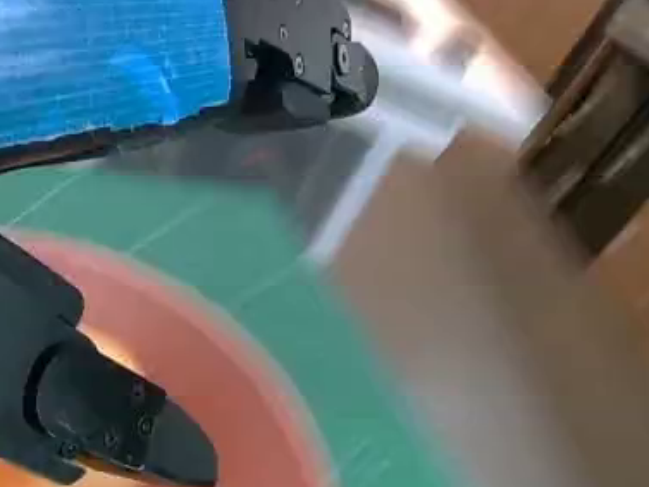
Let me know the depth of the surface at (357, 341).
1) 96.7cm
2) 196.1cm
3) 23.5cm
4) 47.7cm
4
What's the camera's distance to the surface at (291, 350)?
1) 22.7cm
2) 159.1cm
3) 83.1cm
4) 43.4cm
4
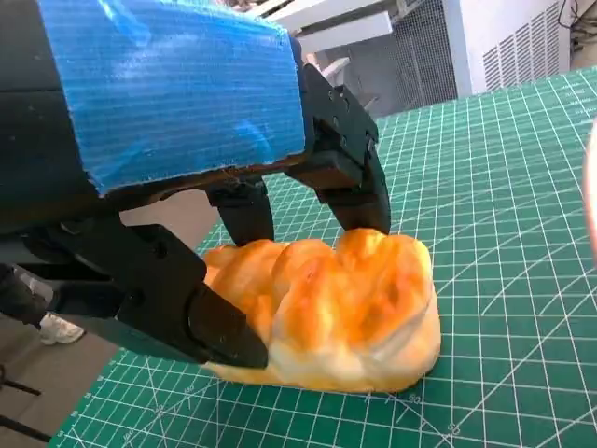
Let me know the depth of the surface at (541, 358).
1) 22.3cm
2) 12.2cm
2
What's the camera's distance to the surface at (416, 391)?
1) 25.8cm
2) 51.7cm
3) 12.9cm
3
